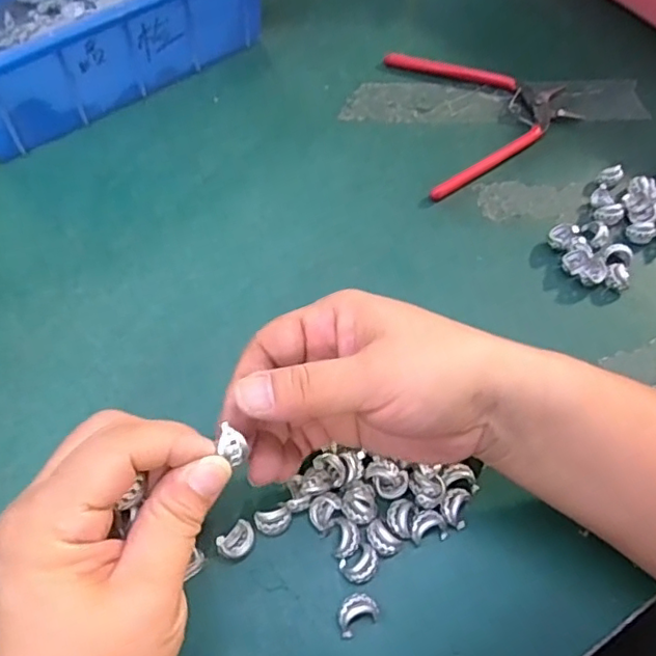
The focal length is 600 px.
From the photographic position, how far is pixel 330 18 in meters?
0.489

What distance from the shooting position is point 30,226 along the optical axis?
1.230ft

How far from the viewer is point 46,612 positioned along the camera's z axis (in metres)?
0.184

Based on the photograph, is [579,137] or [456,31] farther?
[456,31]

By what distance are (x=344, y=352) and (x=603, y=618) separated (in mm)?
181

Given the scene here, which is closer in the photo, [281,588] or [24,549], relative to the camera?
[24,549]

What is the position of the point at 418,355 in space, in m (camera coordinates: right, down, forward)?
(0.034, 0.010, 0.222)

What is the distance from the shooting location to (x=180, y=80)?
44.7 centimetres

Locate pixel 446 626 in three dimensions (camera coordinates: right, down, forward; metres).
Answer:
(0.054, 0.137, 0.275)

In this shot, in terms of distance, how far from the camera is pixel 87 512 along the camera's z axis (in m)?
0.194

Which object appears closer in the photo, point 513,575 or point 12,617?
point 12,617

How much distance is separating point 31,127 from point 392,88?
254 mm

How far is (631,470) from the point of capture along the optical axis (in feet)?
0.785

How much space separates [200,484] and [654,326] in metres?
0.285

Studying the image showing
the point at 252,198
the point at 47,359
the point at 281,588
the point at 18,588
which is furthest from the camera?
the point at 252,198

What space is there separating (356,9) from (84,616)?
0.479 metres

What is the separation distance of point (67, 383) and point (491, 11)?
44.1 centimetres

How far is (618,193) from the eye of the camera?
402mm

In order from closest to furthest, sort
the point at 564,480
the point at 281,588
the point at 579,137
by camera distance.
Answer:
the point at 564,480 < the point at 281,588 < the point at 579,137

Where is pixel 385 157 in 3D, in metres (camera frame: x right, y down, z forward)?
(0.040, -0.117, 0.413)

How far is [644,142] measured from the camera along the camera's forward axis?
1.406 feet

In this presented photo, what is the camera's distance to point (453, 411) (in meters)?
0.228

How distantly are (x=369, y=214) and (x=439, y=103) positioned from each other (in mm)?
122
